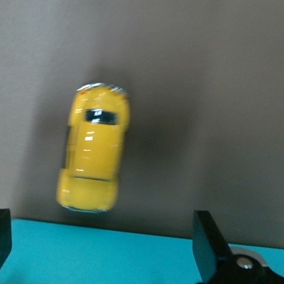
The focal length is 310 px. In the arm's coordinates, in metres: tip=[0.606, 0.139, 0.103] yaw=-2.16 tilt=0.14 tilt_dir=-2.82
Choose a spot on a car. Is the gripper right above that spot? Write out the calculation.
Car: pixel (93, 148)
Going straight down, the gripper lands at: (99, 167)
Offset right in the image ~ -0.004 m
Offset up in the image ~ 0.014 m
Image right, in the arm's axes = (cos(yaw), sin(yaw)) = (cos(-2.16), sin(-2.16)) = (-0.556, -0.831)
Image up, in the arm's axes = (-sin(yaw), cos(yaw)) = (0.831, -0.556)
Move = offset right * image right + offset up * image up = -0.004 * (-0.556, -0.831) + 0.014 * (0.831, -0.556) = (0.014, -0.004) m
Target = tip + move = (0.606, 0.139) + (0.014, -0.004) = (0.620, 0.135) m
Length of the move = sqrt(0.014**2 + (-0.004)**2) = 0.015 m
Lined up (within 0.02 m)? 0.015 < 0.02, so yes
